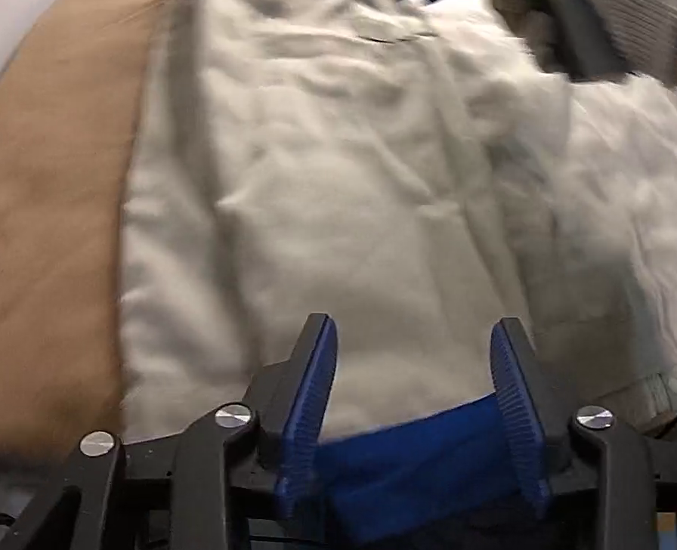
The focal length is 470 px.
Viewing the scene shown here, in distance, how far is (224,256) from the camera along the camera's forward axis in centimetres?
26.4

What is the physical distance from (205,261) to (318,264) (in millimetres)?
65

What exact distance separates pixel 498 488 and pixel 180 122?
29.9cm

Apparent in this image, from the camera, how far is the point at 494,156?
332mm

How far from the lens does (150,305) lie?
0.25m

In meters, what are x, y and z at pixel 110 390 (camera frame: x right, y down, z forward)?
(-0.126, 0.066, 0.232)

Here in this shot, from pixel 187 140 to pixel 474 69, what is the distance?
9.81 inches

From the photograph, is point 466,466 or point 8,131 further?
point 8,131

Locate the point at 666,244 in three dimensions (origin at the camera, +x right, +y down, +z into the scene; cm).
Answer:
(26.1, -1.8, 31.0)

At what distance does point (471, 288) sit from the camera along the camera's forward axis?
0.28m

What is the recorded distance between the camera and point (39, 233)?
25.8 cm

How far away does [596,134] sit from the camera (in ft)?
1.20

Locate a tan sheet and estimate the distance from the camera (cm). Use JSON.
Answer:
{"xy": [32, 185], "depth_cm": 27.1}

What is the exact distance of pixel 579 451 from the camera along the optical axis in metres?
0.07

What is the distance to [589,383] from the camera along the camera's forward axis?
261 millimetres

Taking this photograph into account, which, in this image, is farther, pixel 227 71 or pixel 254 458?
pixel 227 71

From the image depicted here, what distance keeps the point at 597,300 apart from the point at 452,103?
7.46 inches

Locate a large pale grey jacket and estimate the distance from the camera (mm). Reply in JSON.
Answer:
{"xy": [333, 157], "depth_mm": 309}

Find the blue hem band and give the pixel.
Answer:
[417, 458]

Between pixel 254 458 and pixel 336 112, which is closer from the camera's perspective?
pixel 254 458
